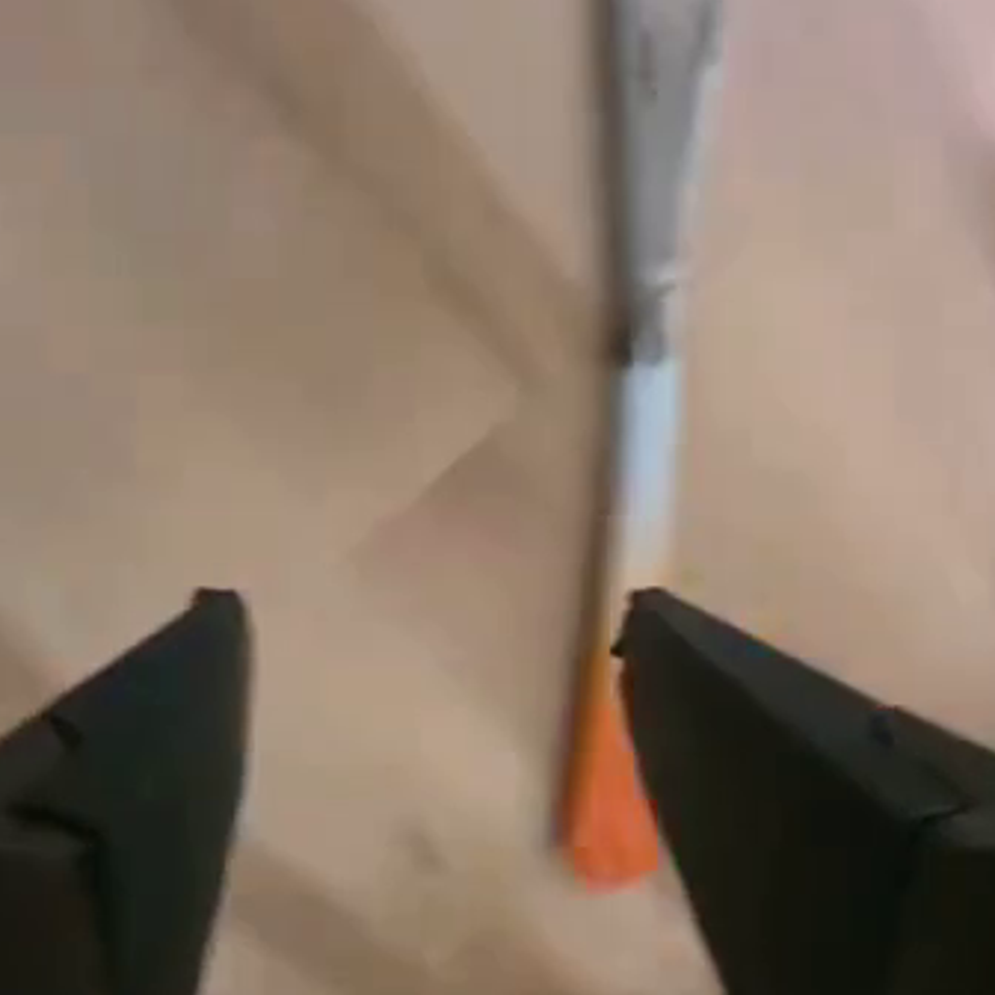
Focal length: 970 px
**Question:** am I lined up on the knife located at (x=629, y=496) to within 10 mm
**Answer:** nope

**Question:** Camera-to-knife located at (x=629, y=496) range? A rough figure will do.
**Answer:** 168 mm

